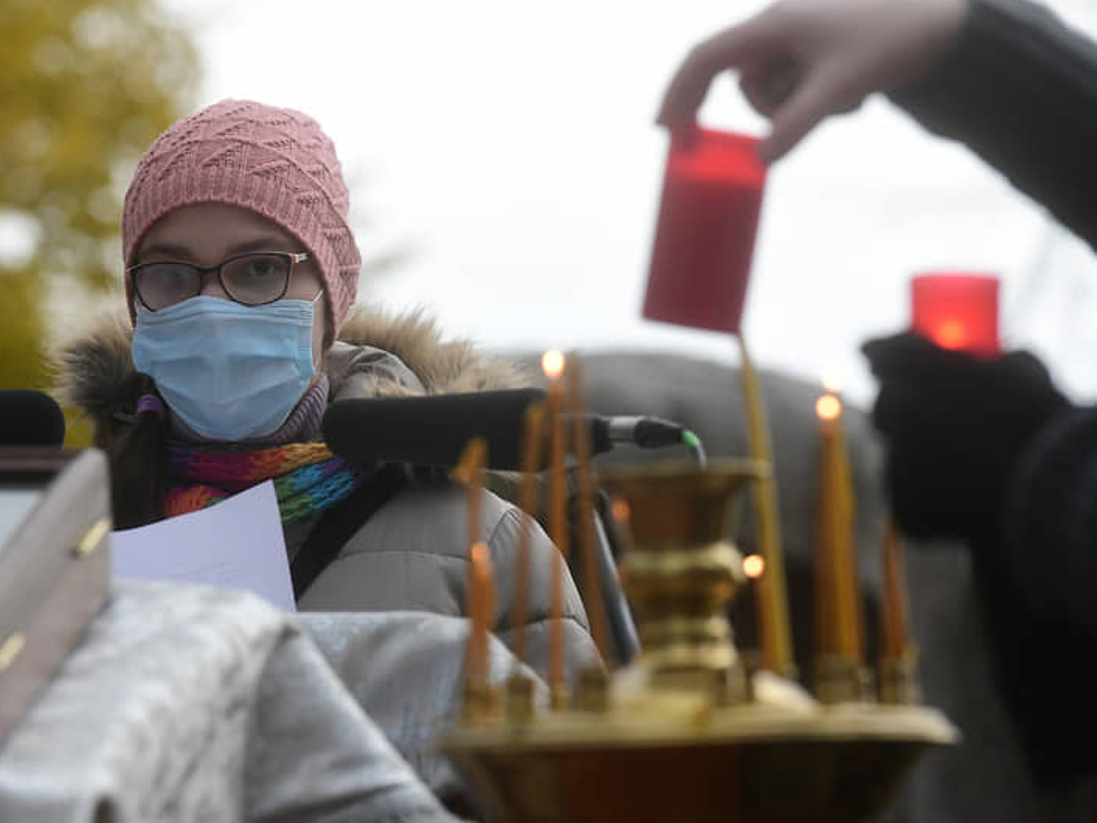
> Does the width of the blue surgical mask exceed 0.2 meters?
No
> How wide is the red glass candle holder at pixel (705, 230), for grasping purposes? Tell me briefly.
That'd be about 0.05 meters.
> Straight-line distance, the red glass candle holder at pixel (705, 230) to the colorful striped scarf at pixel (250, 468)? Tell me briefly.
They're about 1.02 meters apart.
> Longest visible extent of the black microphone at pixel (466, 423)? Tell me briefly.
0.25 meters end to end.
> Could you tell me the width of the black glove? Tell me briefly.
The black glove: about 0.10 meters.
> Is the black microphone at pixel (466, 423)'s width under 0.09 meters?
Yes
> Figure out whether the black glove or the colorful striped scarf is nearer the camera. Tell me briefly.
The black glove sits closer.
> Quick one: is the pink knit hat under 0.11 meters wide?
No
